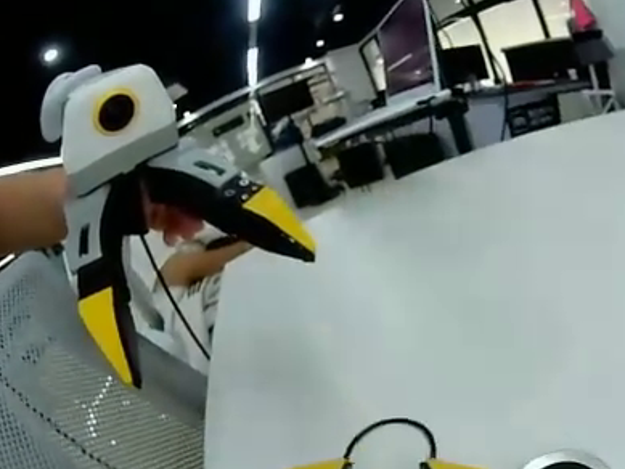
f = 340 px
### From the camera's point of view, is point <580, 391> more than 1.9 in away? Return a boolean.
true

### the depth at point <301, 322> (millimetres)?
From the viewpoint of this photo, point <301, 322> is 265 mm away.

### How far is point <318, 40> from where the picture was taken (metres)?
The camera is separated from point <318, 40> by 4.009 m.

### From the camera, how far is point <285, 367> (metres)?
From where the picture was taken, point <285, 367> is about 0.221 m away.

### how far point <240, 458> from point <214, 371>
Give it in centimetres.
The actual distance between point <240, 458> and point <214, 371> is close to 10.3 cm.

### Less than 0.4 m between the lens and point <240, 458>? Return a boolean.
true

